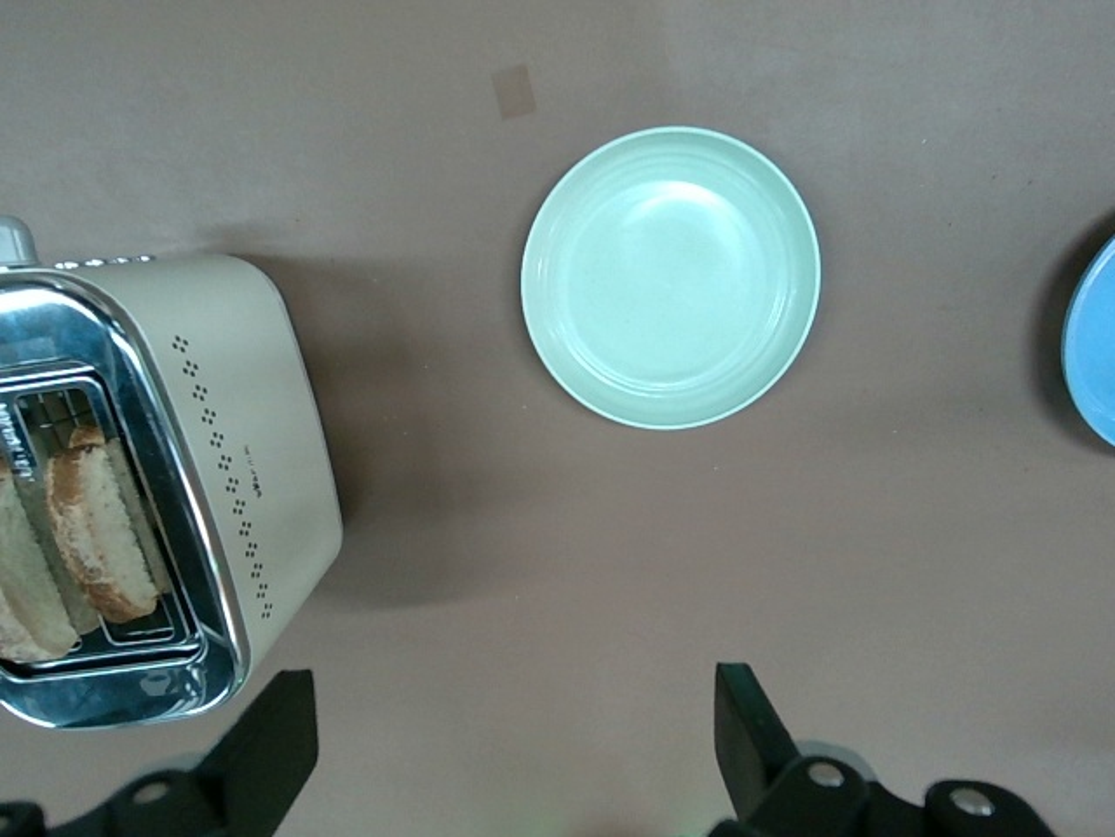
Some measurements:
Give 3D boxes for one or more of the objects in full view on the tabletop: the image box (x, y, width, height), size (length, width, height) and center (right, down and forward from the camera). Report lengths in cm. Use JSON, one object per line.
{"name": "mint green plate", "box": [521, 127, 300, 302], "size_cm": [19.6, 19.4, 1.8], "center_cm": [7.5, -9.2, 46.7]}

